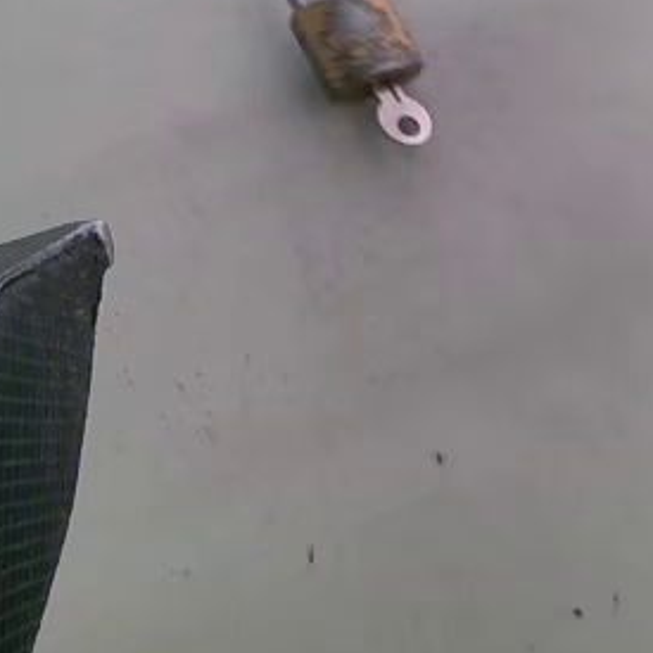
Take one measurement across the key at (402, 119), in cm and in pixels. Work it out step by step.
Real span ≈ 1.6 cm
Opposite edges: (376, 93), (425, 141)
Span in pixels = √((425 - 376)² + (141 - 93)²) = 69 px
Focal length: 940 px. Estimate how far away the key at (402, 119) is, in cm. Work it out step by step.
Distance from the camera = focal length × real span / span in pixels = 940 × 1.6 / 69 = 21.8 cm
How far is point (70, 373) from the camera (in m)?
0.09
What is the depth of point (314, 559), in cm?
17.3
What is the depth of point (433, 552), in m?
0.17
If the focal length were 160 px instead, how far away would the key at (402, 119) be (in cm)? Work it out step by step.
Distance from the camera = focal length × real span / span in pixels = 160 × 1.6 / 69 = 3.7 cm
